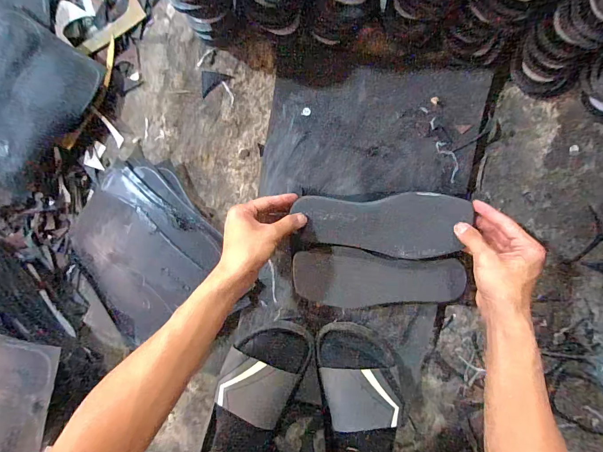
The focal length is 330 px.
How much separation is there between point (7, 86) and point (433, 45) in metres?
0.609

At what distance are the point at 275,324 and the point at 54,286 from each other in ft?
1.336

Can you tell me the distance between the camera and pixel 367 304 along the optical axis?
19.16 inches

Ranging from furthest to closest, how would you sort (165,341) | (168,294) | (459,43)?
(168,294) > (459,43) > (165,341)

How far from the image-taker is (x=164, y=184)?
492mm

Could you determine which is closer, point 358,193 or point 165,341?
point 165,341

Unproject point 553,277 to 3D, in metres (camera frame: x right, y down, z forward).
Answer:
(0.356, 0.073, 0.473)

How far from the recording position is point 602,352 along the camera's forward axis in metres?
0.473

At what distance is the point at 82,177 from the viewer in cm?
56.7

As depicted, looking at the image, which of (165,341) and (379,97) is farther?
(379,97)

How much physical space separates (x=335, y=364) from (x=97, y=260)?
1.274ft

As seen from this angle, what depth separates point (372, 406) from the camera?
1.483 ft

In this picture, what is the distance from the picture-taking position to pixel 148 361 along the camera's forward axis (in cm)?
33.3

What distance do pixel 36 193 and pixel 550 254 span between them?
31.57 inches

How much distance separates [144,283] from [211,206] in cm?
14.8

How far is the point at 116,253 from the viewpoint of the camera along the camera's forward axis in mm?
499

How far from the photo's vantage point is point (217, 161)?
507 mm

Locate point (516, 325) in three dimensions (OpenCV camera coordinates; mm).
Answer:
(228, 105, 356)

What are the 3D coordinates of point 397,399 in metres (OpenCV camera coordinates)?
(0.132, 0.240, 0.462)

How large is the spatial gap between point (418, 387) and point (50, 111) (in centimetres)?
70.8

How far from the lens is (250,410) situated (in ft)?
1.493

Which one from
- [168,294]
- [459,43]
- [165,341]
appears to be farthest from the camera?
[168,294]
